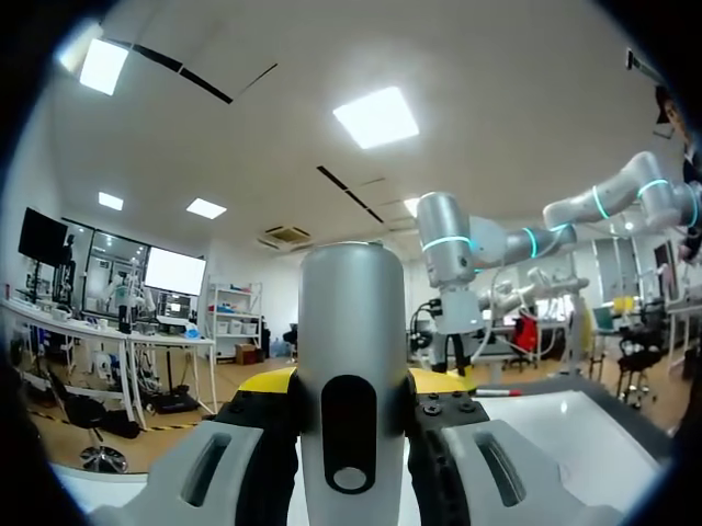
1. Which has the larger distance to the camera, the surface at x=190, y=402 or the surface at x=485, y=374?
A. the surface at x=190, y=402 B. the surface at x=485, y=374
B. the surface at x=485, y=374
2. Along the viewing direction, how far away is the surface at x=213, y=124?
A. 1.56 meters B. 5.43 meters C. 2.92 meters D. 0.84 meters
A. 1.56 meters
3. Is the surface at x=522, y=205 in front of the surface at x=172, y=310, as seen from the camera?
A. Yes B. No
B. No
